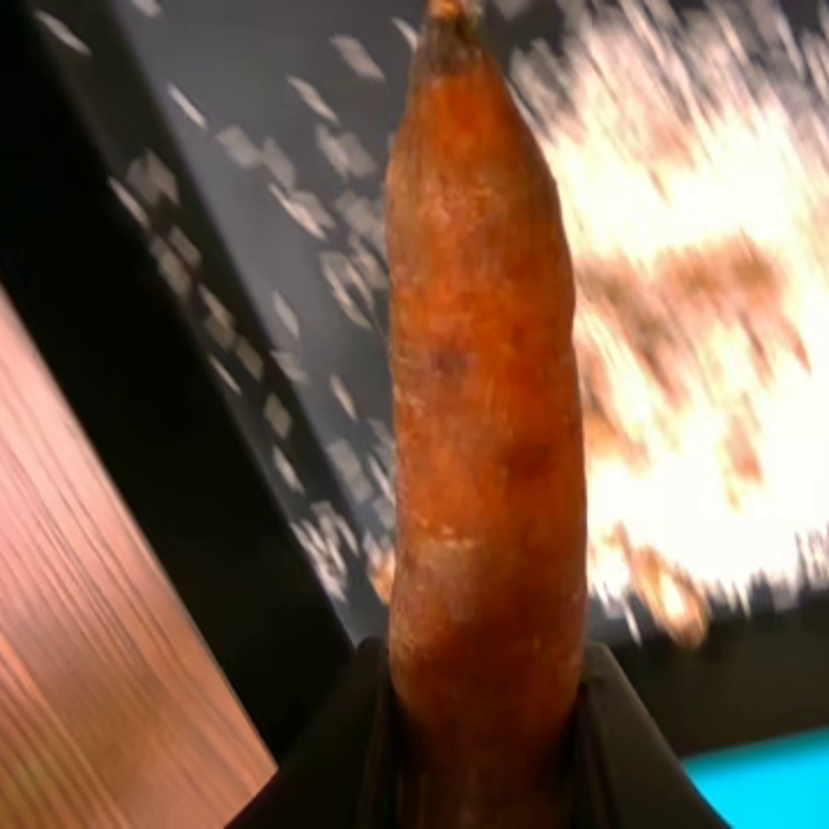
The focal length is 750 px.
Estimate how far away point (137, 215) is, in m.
0.177
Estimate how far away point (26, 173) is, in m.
0.176
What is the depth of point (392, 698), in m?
0.082
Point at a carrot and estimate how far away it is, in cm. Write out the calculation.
Position in the image: (489, 417)
Edges: (398, 414), (580, 413)
Size in the image = √((580 - 398)² + (414 - 413)²) = 182 px
Real size ≈ 1.8 cm
Distance from the camera = focal length × real size / size in the image = 750 × 1.8 / 182 = 7.4 cm
